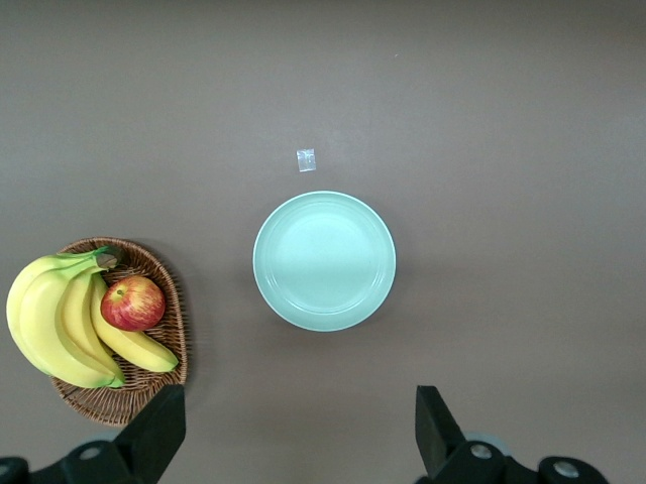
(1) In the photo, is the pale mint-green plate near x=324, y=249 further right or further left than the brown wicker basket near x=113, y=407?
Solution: right
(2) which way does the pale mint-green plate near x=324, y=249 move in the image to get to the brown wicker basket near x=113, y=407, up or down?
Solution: down
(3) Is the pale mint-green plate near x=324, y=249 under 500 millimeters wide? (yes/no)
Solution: yes
